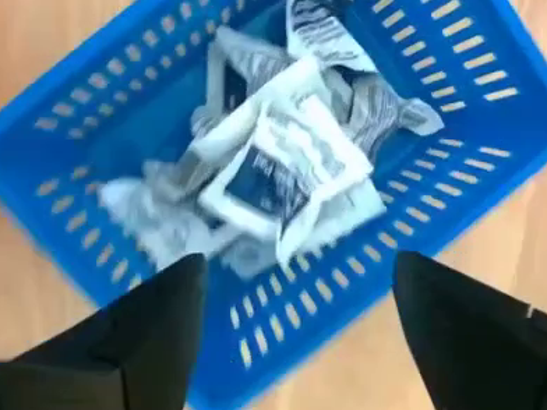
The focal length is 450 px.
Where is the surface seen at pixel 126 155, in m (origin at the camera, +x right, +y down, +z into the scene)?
(-0.058, -0.019, 0.174)

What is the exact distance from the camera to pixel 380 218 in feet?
0.569

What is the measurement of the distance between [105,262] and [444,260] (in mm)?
145

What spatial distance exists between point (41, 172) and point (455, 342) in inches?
4.93

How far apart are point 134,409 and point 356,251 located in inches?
4.56

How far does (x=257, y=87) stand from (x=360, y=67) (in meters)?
0.039

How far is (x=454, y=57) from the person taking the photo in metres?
0.161

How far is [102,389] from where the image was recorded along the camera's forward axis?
2.04 inches

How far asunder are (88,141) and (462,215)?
13.6 centimetres

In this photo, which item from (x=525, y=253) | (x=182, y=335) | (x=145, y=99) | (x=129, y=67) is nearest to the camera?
(x=182, y=335)

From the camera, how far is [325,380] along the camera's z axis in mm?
207

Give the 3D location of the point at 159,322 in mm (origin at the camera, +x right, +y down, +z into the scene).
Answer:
(-18, 19, 71)

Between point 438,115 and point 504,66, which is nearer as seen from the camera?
point 504,66

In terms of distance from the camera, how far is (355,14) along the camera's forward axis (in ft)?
0.592

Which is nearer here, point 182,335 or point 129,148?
point 182,335

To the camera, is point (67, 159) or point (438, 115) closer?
point (67, 159)

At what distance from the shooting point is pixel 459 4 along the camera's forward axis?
0.473 ft

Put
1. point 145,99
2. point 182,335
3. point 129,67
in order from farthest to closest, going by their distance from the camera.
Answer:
point 145,99, point 129,67, point 182,335

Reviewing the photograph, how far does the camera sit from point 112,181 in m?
0.170

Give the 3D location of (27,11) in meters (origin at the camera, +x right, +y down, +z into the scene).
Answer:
(-0.092, -0.072, 0.162)

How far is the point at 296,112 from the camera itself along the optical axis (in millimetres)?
151

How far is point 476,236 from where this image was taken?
20.8 centimetres

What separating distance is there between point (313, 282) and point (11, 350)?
12.9 centimetres
